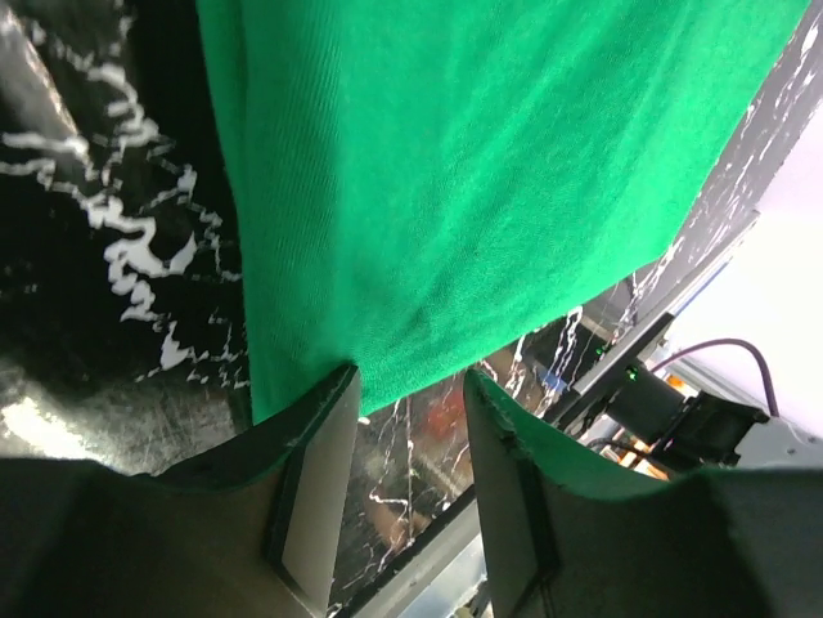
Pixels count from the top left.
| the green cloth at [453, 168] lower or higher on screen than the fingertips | higher |
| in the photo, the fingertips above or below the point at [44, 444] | above |
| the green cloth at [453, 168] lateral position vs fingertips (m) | right by 0.012 |
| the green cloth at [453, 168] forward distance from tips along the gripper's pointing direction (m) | 0.027 |
